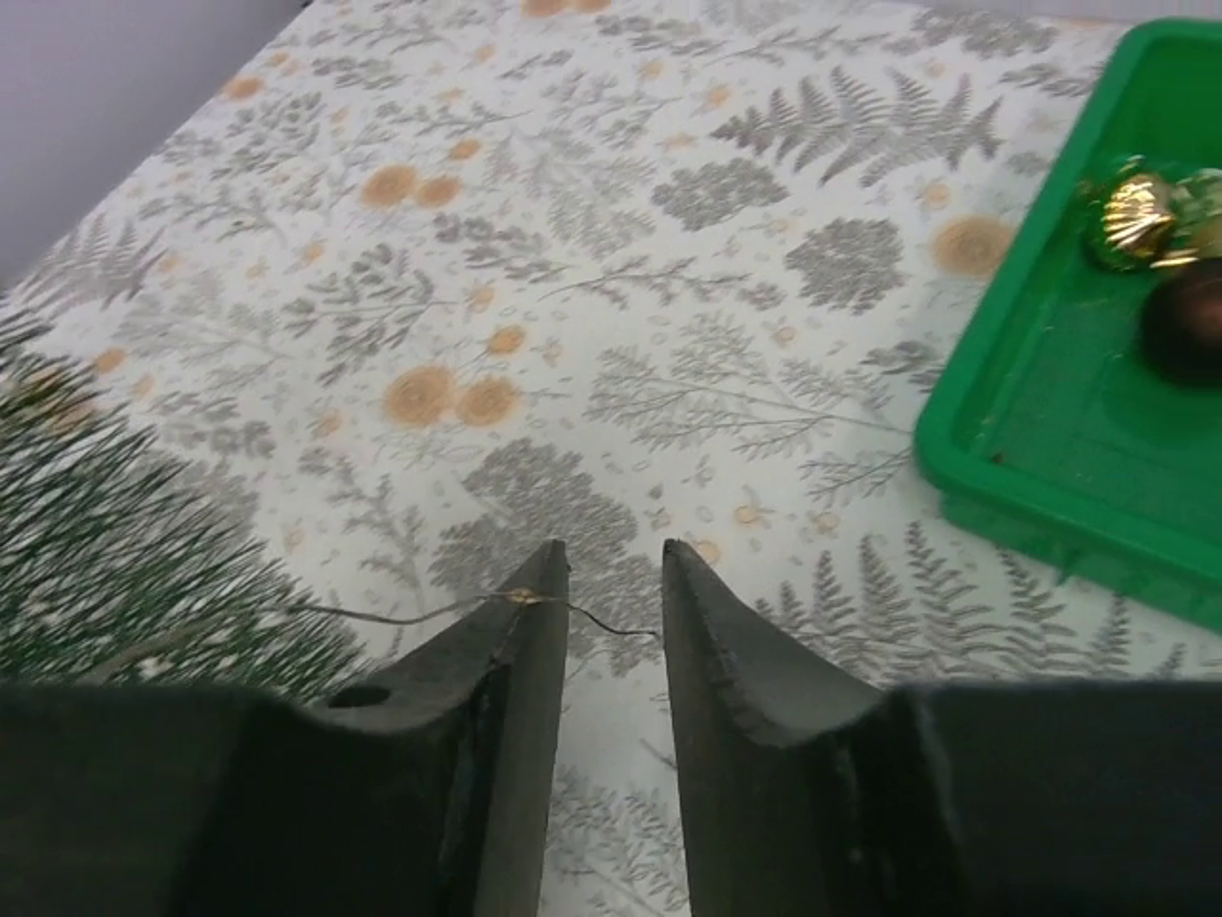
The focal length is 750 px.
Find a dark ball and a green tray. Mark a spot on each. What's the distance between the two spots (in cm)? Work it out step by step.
Dark ball: at (1180, 314), depth ~ 27.7 cm
Green tray: at (1083, 463), depth ~ 29.4 cm
Gap across the image ~ 6.2 cm
Depth gap = 29.4 - 27.7 = 1.7 cm
Straight-line distance = sqrt(gap across the image**2 + depth gap**2) = sqrt(6.2**2 + 1.7**2) = 6.4 cm
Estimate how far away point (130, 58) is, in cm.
62.4
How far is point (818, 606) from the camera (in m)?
0.29
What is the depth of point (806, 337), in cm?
35.6
